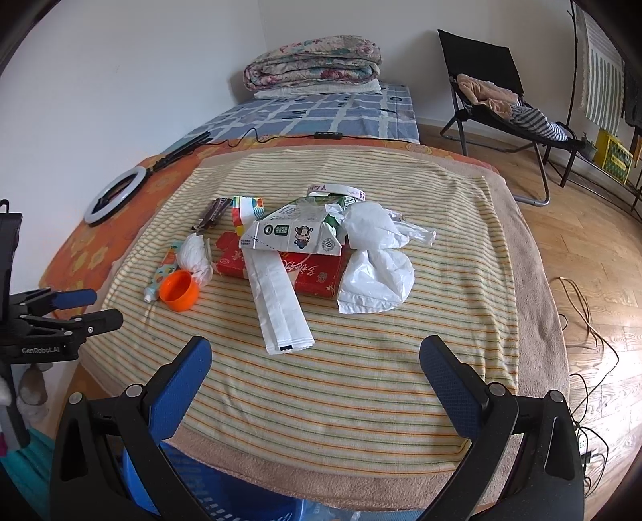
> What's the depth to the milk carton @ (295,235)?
about 21.1 cm
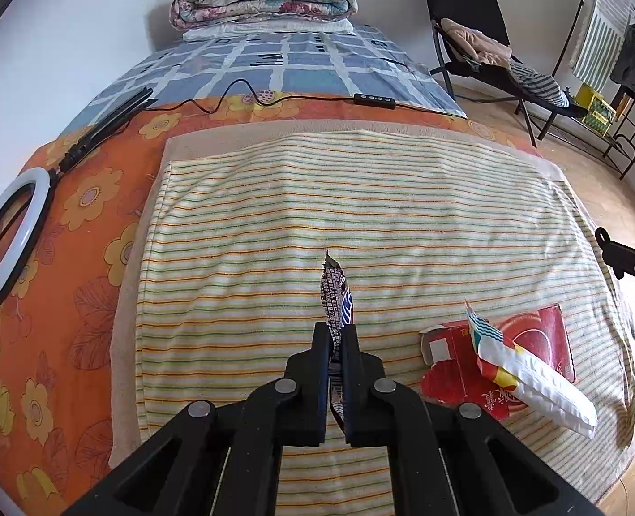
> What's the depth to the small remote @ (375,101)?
about 37.7 cm
